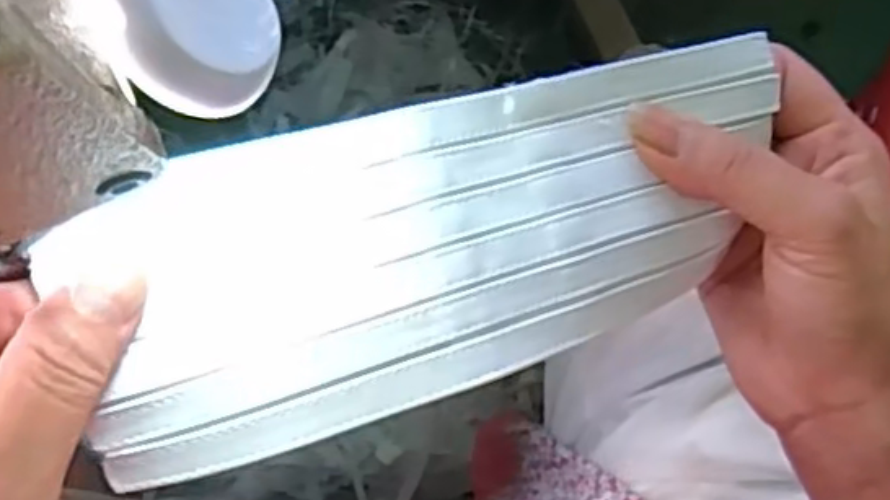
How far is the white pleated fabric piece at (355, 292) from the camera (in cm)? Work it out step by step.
Edges: (40, 292), (772, 48)
Actual size: about 22.0 cm
Apparent size = sqrt((772 - 40)^2 + (292 - 48)^2) = 772 px
Focal length: about 990 px
Depth = focal length * actual size / apparent size = 990 * 22.0 / 772 = 28.2 cm
